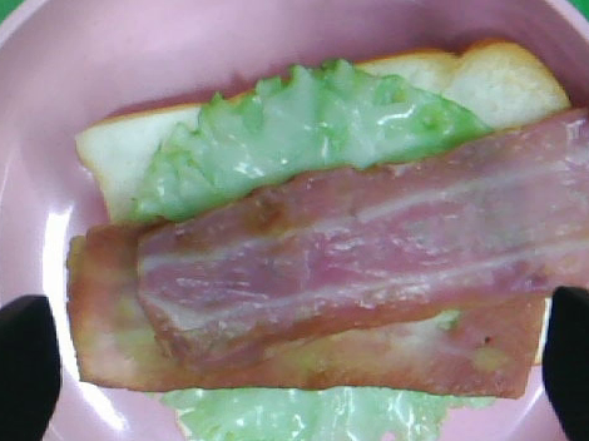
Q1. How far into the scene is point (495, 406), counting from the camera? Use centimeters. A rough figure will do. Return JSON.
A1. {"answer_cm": 20}

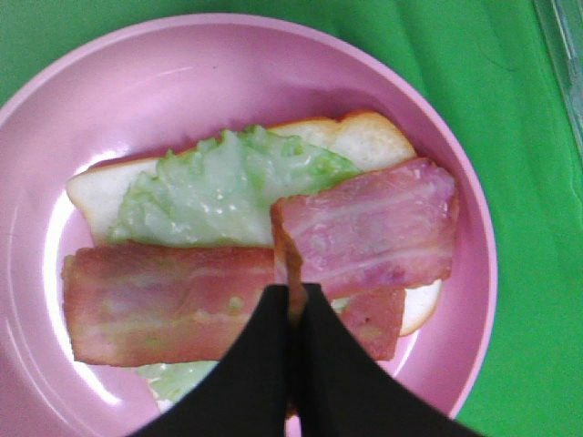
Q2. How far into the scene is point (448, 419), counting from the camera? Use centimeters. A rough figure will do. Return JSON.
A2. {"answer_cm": 6}

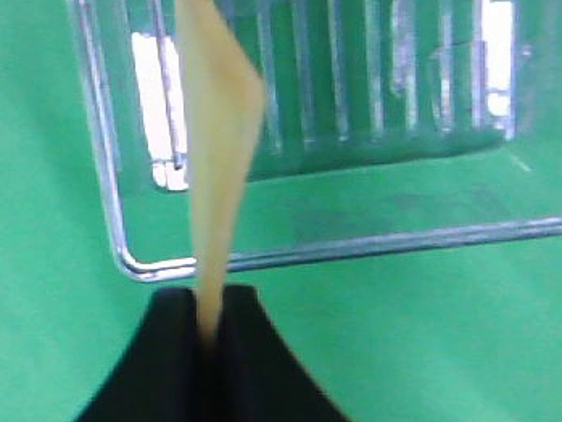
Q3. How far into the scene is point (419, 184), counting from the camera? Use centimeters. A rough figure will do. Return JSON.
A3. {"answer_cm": 27}

